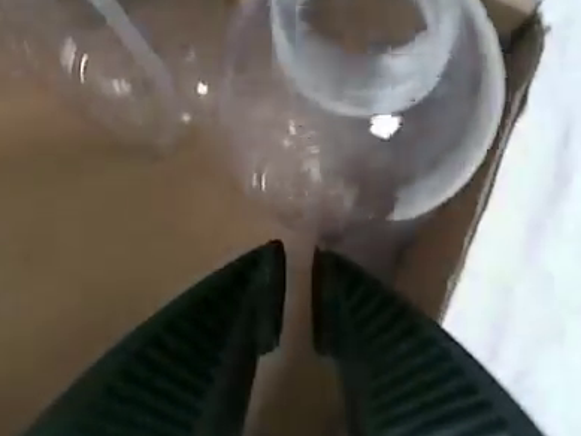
> distance camera the spot at (139, 251)
Around 19.1 cm
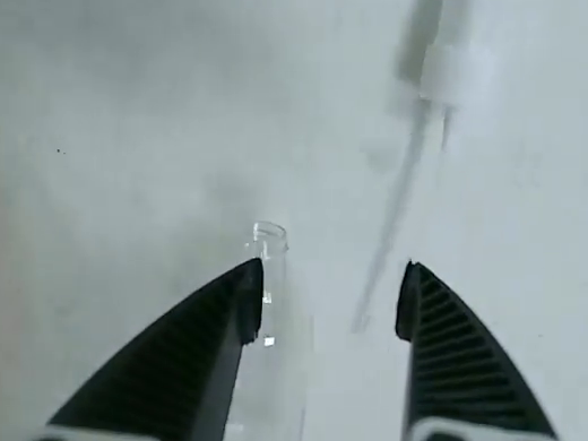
> distance camera the spot at (496, 371)
Around 9.6 cm
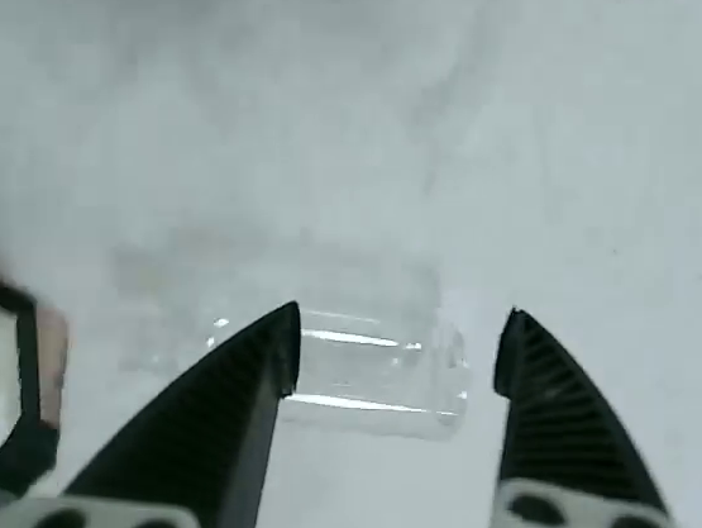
> distance camera the spot at (80, 389)
Around 21.3 cm
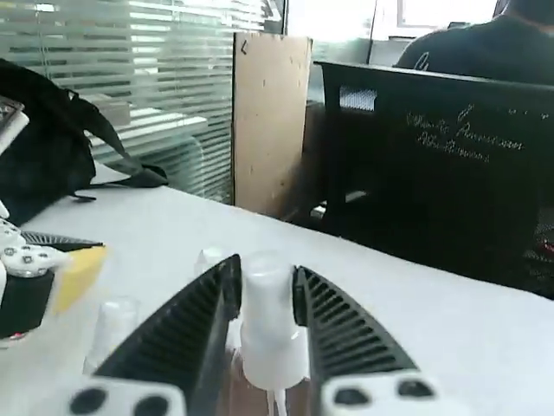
> distance camera the spot at (263, 233)
Around 57.9 cm
